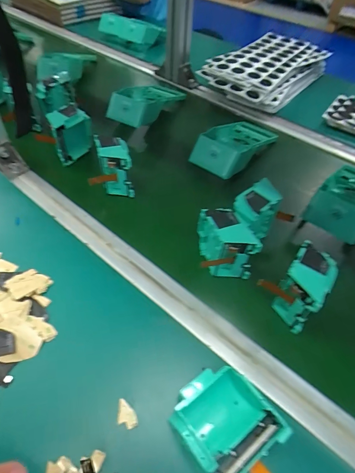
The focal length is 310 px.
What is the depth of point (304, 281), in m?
0.316
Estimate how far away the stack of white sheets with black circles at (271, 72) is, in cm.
71.6
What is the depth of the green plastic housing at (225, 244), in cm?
37.8
